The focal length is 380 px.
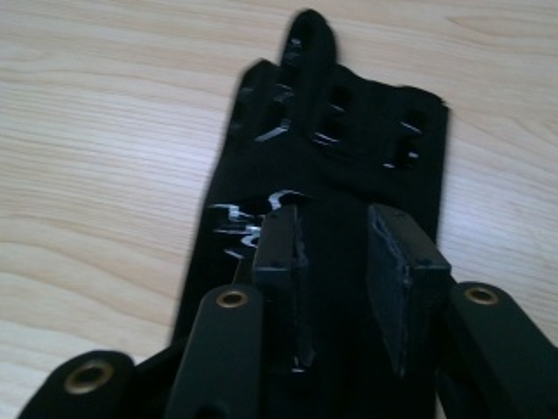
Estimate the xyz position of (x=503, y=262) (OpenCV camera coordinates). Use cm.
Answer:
(9.0, 2.1, 14.7)

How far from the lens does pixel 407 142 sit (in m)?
0.16

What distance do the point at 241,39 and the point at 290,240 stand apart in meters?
0.16

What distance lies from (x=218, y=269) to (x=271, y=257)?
6.9 cm

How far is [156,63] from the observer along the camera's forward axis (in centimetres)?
21.0

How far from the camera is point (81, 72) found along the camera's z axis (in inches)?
8.53

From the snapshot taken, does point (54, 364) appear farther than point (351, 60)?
No

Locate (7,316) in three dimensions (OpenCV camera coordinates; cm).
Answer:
(-11.7, 4.6, 17.0)

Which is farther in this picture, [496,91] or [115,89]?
[115,89]

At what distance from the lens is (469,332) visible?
59 mm

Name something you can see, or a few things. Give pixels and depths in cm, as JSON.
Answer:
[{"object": "glove", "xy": [342, 138], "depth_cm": 15.6}]

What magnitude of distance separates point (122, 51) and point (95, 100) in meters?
0.03

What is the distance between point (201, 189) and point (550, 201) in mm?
152

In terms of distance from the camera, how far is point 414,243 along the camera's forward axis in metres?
0.08

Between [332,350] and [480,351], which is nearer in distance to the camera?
[480,351]

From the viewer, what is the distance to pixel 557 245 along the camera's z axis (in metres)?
0.15

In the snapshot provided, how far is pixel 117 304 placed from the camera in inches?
6.41

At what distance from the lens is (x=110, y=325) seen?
16.0cm
